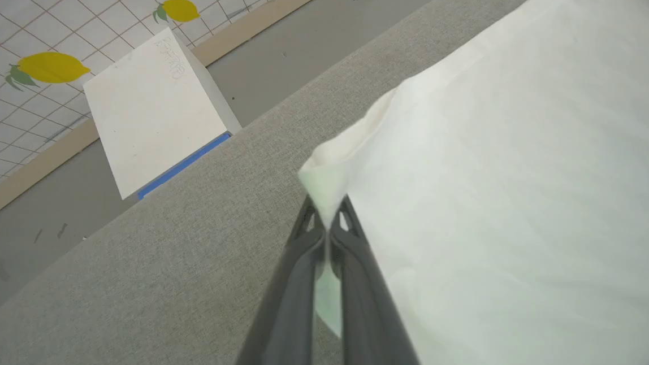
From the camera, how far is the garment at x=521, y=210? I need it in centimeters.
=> roughly 17.3 centimeters
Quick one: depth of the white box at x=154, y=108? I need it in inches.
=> roughly 20.2 inches
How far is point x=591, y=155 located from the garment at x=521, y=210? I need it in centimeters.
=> roughly 5.7 centimeters
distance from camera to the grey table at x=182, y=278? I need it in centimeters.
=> roughly 19.5 centimeters
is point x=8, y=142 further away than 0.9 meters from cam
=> no
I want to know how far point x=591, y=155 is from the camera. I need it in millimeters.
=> roughly 171 millimeters
